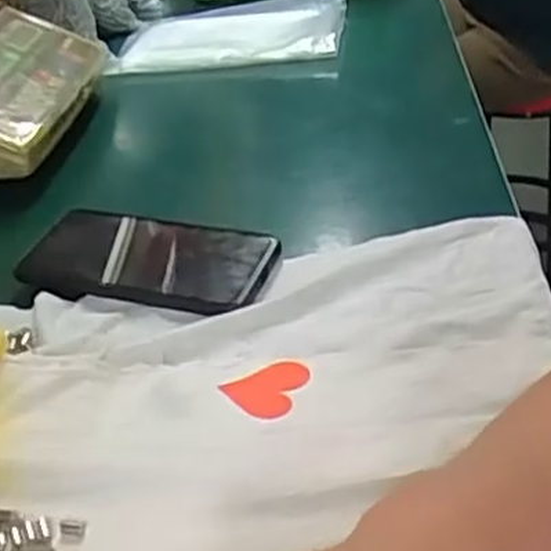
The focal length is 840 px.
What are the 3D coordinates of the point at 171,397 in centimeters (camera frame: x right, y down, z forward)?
(-5.5, 6.4, 44.8)

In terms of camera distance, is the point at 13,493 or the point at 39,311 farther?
the point at 39,311

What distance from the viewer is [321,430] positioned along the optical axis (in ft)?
1.364

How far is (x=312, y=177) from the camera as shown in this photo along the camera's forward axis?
655 millimetres

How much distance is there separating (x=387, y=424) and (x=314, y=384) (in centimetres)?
4.8

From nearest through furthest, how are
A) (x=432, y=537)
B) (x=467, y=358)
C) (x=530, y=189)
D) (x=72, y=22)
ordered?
1. (x=432, y=537)
2. (x=467, y=358)
3. (x=72, y=22)
4. (x=530, y=189)

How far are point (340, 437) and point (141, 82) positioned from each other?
0.576 meters

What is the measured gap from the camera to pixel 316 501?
1.227 ft

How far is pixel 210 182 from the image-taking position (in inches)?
27.15

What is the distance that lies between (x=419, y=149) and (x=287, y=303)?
9.74 inches

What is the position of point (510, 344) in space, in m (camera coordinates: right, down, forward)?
(0.127, 0.037, 0.450)

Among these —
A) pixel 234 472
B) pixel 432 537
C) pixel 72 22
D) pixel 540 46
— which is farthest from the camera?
pixel 540 46

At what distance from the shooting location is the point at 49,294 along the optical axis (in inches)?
20.70

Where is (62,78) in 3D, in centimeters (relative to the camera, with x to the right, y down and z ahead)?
(-19.5, -18.1, 76.0)

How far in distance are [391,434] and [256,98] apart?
48.7 cm

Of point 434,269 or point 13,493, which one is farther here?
point 434,269

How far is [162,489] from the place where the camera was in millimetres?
387

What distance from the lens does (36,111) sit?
27.66 inches

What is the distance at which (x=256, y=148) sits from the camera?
71.1cm

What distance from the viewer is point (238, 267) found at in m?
0.527

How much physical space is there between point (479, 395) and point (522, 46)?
1149 millimetres

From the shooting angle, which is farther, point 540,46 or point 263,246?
point 540,46

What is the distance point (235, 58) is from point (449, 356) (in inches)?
21.09
